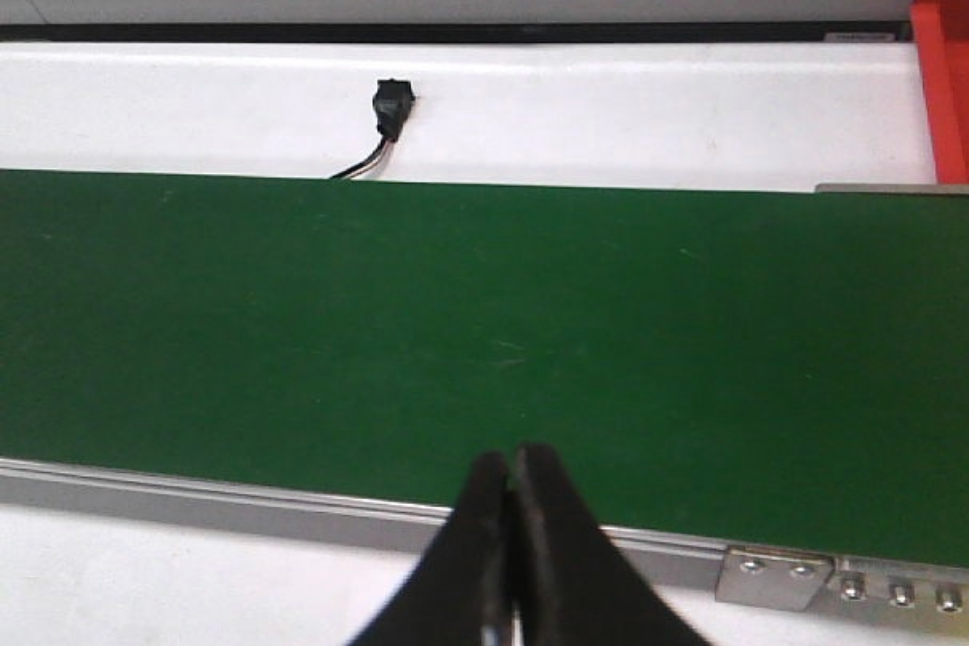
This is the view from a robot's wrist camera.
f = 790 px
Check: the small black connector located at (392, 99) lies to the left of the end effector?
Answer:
yes
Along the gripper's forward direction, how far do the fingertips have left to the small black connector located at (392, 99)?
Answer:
390 mm
